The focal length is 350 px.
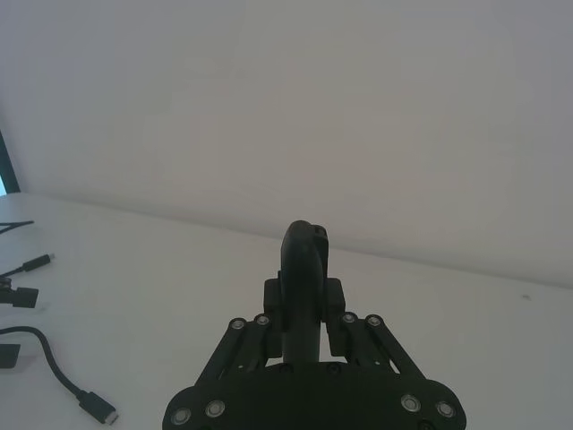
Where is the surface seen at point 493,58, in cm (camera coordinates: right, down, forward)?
(21.1, -15.8, 35.3)

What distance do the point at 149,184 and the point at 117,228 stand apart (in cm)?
9.7

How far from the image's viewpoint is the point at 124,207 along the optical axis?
2.056ft

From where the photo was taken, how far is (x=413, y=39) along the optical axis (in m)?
0.369

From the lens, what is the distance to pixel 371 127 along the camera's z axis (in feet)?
1.358

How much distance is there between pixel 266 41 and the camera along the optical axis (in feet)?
1.390

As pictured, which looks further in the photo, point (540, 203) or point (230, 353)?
point (540, 203)

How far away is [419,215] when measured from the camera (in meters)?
0.434

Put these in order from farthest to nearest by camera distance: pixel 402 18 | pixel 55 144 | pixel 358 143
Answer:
pixel 55 144
pixel 358 143
pixel 402 18

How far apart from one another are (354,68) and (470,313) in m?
0.293

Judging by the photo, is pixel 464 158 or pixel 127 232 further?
pixel 127 232

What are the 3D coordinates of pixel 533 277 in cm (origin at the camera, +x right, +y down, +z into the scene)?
(30.2, 7.5, 42.5)

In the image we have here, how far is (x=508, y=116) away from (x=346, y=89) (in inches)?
6.79

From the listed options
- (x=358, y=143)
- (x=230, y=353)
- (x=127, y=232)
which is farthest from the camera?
(x=127, y=232)

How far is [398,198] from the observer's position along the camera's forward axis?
0.434 meters

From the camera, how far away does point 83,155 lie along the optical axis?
0.618 m

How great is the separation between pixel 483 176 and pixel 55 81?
2.137 feet

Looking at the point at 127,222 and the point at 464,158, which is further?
the point at 127,222

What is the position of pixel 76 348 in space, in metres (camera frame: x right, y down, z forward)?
(-0.192, 0.123, 0.322)

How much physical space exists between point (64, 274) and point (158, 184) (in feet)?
0.671

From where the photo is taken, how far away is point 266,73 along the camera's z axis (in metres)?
0.438

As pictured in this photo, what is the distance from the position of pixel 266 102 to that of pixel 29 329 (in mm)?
359

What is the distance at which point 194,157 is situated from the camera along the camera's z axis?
20.91 inches
